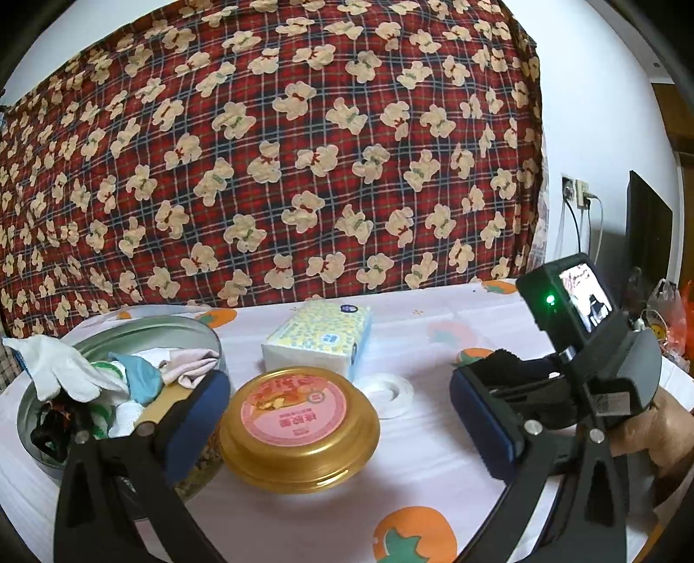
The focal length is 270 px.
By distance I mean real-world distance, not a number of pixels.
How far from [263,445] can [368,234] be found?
0.421 meters

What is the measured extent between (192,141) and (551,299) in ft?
1.733

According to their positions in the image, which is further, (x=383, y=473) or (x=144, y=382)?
(x=144, y=382)

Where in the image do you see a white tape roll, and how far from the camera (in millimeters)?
(386,394), 252 millimeters

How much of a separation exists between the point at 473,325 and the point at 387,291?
0.211 meters

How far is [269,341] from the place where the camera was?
263 millimetres

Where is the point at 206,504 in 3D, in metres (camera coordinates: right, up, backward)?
(-0.097, -0.152, -0.130)

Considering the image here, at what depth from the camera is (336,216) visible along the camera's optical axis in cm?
46.1

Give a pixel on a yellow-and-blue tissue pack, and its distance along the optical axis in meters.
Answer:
(319, 338), 0.263 meters

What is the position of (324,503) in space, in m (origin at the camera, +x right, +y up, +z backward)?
(-0.010, -0.143, -0.142)

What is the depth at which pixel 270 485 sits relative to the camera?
12.6 cm

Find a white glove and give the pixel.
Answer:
(57, 368)

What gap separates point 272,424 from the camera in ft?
0.515

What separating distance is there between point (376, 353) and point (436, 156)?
39.0 centimetres

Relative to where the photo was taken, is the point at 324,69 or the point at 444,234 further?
the point at 444,234

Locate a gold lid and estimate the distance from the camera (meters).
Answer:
(299, 429), 0.153 meters

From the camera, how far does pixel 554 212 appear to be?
55.0 centimetres

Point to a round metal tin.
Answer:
[143, 329]

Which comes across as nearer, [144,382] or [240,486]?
[240,486]

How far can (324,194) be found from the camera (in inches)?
17.20

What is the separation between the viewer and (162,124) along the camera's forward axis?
326 millimetres

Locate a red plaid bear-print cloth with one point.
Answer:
(282, 152)

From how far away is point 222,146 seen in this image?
1.219 ft
